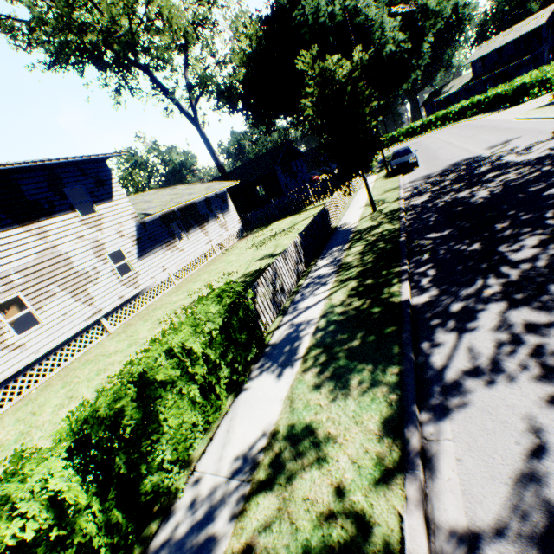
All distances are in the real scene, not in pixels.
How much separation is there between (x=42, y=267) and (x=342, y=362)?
1342 centimetres

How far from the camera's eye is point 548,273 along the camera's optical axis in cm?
519

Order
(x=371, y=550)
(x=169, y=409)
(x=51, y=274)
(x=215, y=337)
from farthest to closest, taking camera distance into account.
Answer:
(x=51, y=274) > (x=215, y=337) > (x=169, y=409) > (x=371, y=550)

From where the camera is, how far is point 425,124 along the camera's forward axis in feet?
159

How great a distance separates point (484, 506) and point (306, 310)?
517 centimetres

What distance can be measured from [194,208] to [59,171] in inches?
340

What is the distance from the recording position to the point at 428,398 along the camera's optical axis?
394 cm

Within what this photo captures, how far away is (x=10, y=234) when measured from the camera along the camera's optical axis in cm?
1132

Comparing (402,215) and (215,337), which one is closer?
(215,337)

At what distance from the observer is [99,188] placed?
14938 mm

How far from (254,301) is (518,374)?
5262 mm

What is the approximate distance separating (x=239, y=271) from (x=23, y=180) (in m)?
10.2

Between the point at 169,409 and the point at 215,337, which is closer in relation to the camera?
the point at 169,409

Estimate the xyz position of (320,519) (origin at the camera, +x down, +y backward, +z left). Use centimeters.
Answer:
(267, -305, -48)

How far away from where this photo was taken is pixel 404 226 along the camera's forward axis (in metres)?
10.4

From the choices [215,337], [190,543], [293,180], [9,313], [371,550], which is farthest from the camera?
[293,180]

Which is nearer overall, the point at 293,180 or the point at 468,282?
the point at 468,282

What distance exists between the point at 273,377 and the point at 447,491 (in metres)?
3.23

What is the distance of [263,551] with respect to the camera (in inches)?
118

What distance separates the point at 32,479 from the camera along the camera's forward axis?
116 inches

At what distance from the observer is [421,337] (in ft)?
16.7

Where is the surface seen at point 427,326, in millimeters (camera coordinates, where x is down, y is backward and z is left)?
(945, -5258, -2851)

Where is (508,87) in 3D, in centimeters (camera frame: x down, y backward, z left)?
(-2159, -3162, -2644)
